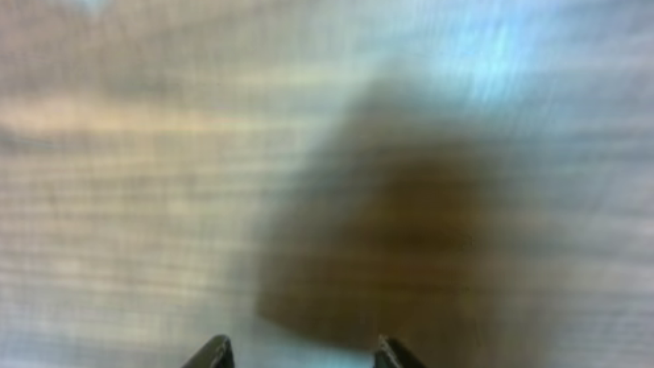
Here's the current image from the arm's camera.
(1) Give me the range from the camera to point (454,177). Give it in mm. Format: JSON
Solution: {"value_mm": 96}
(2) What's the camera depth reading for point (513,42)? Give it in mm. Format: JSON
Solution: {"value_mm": 92}
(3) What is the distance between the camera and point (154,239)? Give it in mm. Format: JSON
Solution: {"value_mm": 114}
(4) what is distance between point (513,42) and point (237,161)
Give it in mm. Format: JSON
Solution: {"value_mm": 67}
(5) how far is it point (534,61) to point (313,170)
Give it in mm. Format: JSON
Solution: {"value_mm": 52}
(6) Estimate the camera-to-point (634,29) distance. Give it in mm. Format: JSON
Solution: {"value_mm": 87}
